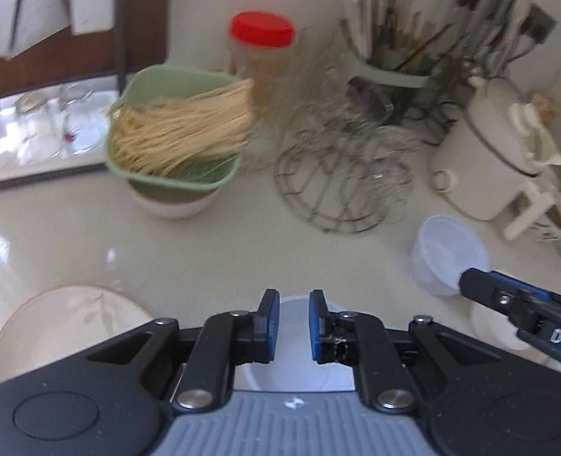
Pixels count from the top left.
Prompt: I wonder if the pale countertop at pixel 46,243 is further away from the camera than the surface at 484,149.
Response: no

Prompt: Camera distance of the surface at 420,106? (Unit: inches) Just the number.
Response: 26.9

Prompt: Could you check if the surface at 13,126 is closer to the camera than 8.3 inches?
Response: no

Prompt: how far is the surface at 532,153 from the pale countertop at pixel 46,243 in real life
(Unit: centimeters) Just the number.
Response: 65.4

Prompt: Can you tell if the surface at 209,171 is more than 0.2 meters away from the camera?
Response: yes

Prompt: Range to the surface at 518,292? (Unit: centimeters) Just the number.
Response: 15.0

